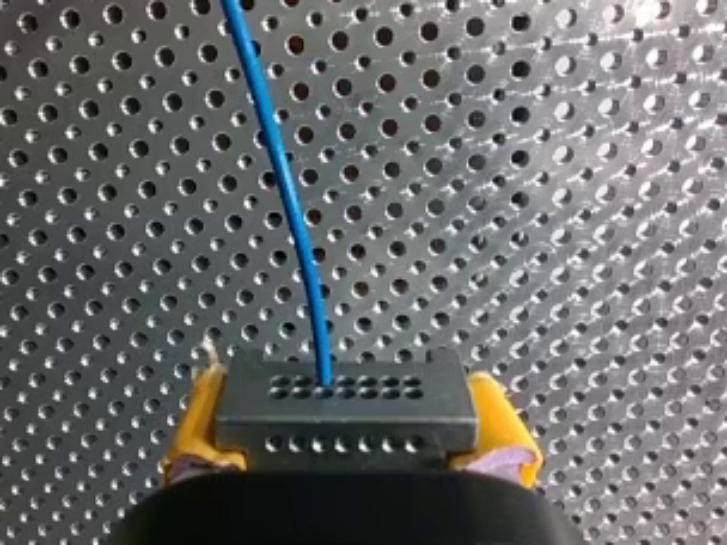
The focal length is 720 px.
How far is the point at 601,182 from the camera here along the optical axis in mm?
350

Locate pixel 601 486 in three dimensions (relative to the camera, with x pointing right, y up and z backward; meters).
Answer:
(0.134, -0.120, -0.408)

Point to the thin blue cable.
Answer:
(288, 190)

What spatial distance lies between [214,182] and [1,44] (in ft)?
0.372

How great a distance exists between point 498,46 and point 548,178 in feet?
0.215

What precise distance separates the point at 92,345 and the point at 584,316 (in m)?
0.259

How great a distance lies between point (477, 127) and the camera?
0.342 metres

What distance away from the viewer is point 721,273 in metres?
0.365

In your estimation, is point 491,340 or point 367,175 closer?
point 367,175

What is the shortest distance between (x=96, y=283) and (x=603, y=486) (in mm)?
299

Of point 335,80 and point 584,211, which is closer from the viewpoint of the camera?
point 335,80

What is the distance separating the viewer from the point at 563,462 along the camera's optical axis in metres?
0.403

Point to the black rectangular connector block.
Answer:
[347, 405]

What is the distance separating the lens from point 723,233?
358 mm

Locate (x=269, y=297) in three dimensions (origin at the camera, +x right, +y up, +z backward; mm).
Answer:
(-49, -13, -370)

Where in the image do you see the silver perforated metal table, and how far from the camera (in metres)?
[601, 166], 0.347 metres

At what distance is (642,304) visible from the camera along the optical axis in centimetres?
37.3

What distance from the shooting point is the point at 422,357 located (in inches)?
15.05

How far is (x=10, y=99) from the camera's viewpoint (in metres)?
0.337

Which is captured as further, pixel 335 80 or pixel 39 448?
pixel 39 448
